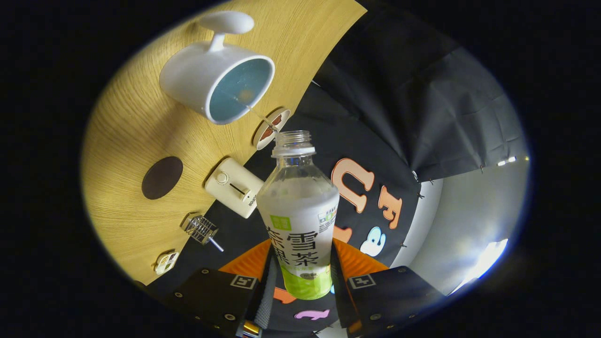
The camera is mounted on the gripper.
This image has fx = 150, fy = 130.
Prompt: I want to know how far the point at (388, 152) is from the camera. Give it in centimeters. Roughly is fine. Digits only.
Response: 104

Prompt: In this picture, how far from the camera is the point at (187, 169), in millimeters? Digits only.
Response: 228

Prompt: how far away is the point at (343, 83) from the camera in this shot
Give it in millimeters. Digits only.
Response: 740

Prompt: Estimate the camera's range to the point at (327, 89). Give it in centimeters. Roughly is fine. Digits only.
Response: 82

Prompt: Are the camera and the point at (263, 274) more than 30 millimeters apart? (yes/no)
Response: yes

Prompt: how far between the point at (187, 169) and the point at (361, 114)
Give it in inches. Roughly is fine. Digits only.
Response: 39

